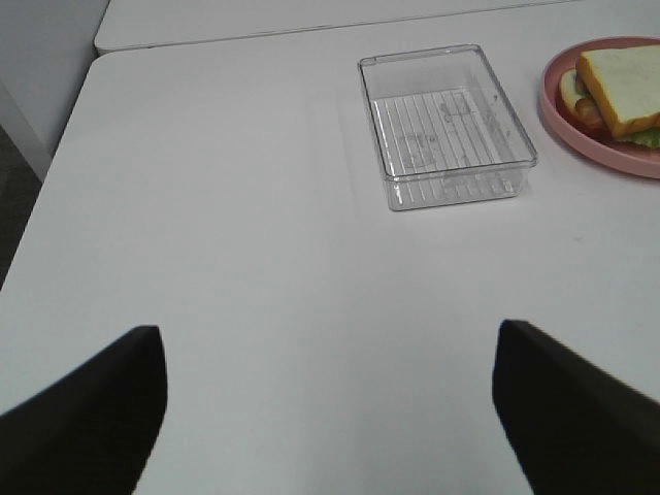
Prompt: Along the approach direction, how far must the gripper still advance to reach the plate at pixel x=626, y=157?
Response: roughly 35.1 cm

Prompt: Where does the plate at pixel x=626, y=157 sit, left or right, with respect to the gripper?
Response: right

